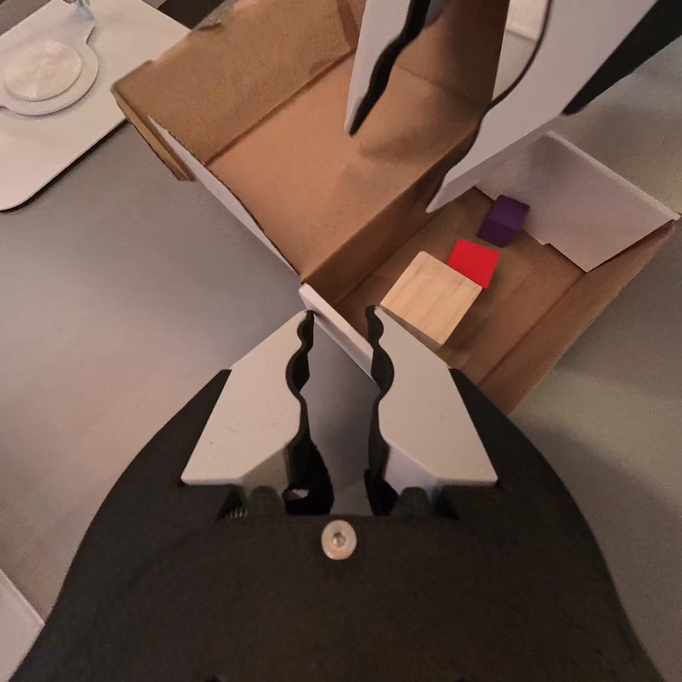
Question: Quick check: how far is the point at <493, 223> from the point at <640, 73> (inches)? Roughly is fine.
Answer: 8

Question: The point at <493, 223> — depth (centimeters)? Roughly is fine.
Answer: 18

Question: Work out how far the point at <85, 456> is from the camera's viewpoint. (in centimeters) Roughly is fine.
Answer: 17

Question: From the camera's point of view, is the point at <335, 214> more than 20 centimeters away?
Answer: no

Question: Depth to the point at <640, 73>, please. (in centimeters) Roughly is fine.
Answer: 23

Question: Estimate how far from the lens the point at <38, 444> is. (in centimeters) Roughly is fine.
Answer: 18

